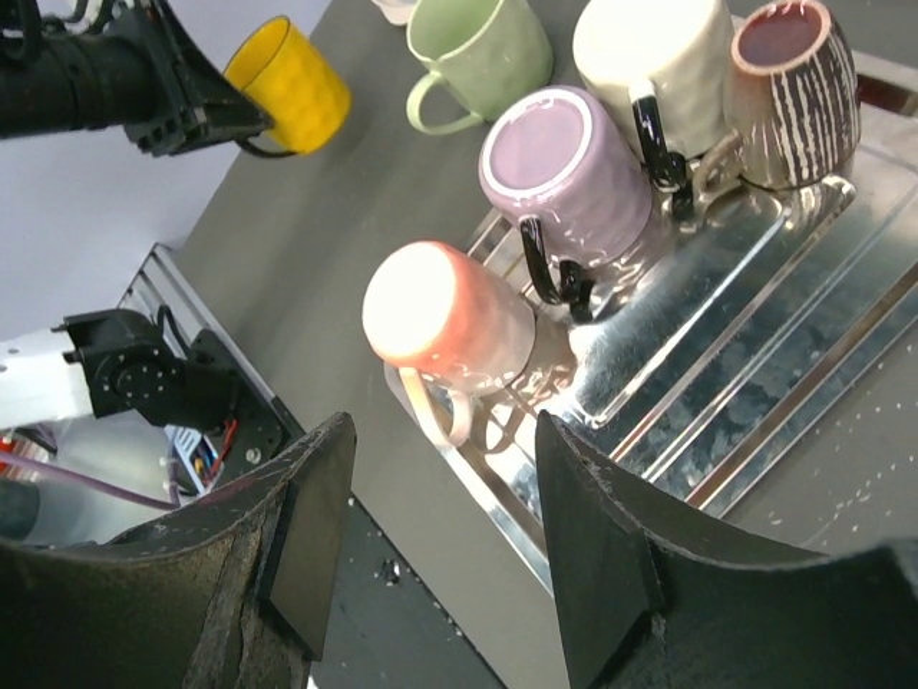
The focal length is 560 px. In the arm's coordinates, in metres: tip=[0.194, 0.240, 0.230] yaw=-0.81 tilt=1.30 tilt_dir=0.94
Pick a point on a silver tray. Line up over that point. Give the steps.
Silver tray: pixel (743, 315)
Spot straight below the gripper: (652, 502)
Error right in the image ≈ 0.065 m
Error up in the image ≈ 0.101 m
Image right, in the arm's axes = (cos(yaw), sin(yaw)) = (cos(-0.81), sin(-0.81)) = (0.689, -0.724)
Image up, in the arm's axes = (-sin(yaw), cos(yaw)) = (0.724, 0.689)
Move = error right · image right + error up · image up = 0.065 · (0.689, -0.724) + 0.101 · (0.724, 0.689) = (0.118, 0.023) m
New position = tip + move = (0.194, 0.240) + (0.118, 0.023) = (0.312, 0.263) m
Length of the move = √(0.118² + 0.023²) = 0.120 m
Lined up already (within 0.02 m)? 0.120 ≥ 0.02, so no
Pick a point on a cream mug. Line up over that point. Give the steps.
Cream mug: pixel (445, 322)
Spot straight below the gripper: (652, 502)
Error right in the image ≈ -0.083 m
Error up in the image ≈ 0.098 m
Image right, in the arm's axes = (cos(yaw), sin(yaw)) = (cos(-0.81), sin(-0.81)) = (0.689, -0.724)
Image up, in the arm's axes = (-sin(yaw), cos(yaw)) = (0.724, 0.689)
Move = error right · image right + error up · image up = -0.083 · (0.689, -0.724) + 0.098 · (0.724, 0.689) = (0.014, 0.128) m
New position = tip + move = (0.194, 0.240) + (0.014, 0.128) = (0.208, 0.368) m
Length of the move = √(0.014² + 0.128²) = 0.129 m
Lined up already (within 0.02 m)? 0.129 ≥ 0.02, so no
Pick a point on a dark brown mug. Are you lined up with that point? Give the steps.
Dark brown mug: pixel (792, 108)
Spot straight below the gripper: (652, 502)
Error right in the image ≈ 0.108 m
Error up in the image ≈ 0.175 m
Image right, in the arm's axes = (cos(yaw), sin(yaw)) = (cos(-0.81), sin(-0.81)) = (0.689, -0.724)
Image up, in the arm's axes = (-sin(yaw), cos(yaw)) = (0.724, 0.689)
Move = error right · image right + error up · image up = 0.108 · (0.689, -0.724) + 0.175 · (0.724, 0.689) = (0.201, 0.042) m
New position = tip + move = (0.194, 0.240) + (0.201, 0.042) = (0.395, 0.282) m
Length of the move = √(0.201² + 0.042²) = 0.205 m
Lined up (within 0.02 m)? 0.205 ≥ 0.02, so no
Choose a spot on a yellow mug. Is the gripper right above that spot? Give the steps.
Yellow mug: pixel (278, 71)
Spot straight below the gripper: (652, 502)
Error right in the image ≈ -0.223 m
Error up in the image ≈ 0.340 m
Image right, in the arm's axes = (cos(yaw), sin(yaw)) = (cos(-0.81), sin(-0.81)) = (0.689, -0.724)
Image up, in the arm's axes = (-sin(yaw), cos(yaw)) = (0.724, 0.689)
Move = error right · image right + error up · image up = -0.223 · (0.689, -0.724) + 0.340 · (0.724, 0.689) = (0.093, 0.396) m
New position = tip + move = (0.194, 0.240) + (0.093, 0.396) = (0.287, 0.636) m
Length of the move = √(0.093² + 0.396²) = 0.407 m
Lined up (within 0.02 m)? 0.407 ≥ 0.02, so no
